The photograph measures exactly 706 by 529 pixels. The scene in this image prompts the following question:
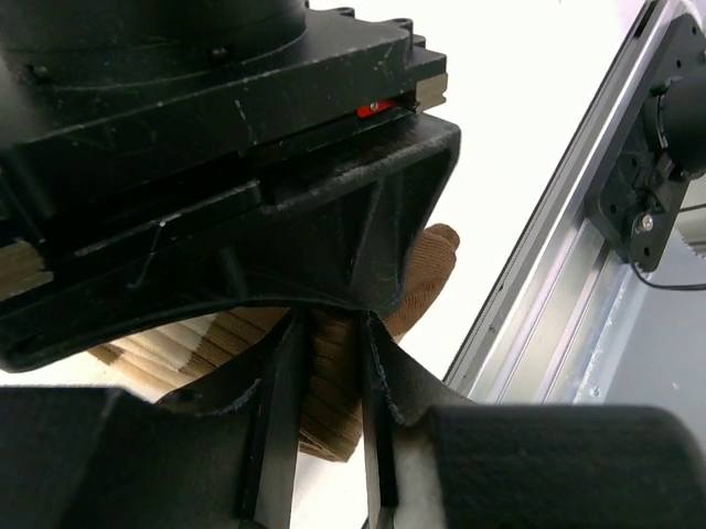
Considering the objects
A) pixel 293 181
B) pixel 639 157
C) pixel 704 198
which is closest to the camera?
pixel 293 181

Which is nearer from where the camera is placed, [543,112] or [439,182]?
[439,182]

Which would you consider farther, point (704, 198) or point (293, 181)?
point (704, 198)

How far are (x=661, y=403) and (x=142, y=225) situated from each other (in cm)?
32.6

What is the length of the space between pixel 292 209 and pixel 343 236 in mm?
34

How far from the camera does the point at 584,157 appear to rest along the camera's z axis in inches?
10.35

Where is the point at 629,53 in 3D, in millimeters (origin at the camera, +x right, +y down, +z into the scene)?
(193, -148, 296)

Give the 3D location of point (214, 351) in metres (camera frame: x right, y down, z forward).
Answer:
(-0.046, 0.028, 0.143)

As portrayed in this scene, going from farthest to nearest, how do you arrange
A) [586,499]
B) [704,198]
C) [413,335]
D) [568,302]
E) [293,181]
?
[704,198], [568,302], [413,335], [293,181], [586,499]

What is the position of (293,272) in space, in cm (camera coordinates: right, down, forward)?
(-1.5, 0.1, 11.3)

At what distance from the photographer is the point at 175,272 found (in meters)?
0.08

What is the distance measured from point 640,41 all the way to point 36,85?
0.37m

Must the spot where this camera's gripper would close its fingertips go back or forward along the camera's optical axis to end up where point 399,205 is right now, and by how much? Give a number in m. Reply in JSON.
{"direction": "back", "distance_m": 0.028}

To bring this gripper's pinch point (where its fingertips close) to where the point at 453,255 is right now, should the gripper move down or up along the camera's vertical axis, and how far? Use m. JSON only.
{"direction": "up", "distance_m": 0.022}

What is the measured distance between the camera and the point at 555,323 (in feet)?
0.78

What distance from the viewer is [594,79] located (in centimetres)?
27.6

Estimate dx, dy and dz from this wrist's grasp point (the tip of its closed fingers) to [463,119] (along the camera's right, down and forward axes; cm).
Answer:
(6.4, -9.4, 7.3)

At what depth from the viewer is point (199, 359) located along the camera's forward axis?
14.3cm

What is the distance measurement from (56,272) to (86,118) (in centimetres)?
2.3

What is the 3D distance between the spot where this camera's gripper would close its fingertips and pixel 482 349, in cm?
10.1

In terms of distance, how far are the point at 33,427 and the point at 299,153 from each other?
6.7cm

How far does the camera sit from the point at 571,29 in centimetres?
27.0

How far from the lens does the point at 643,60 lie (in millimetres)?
298

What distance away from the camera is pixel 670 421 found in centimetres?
3.3

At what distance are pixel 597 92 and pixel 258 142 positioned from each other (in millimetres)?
286

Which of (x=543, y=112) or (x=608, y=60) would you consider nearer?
(x=543, y=112)

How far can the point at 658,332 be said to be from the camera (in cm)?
27.7
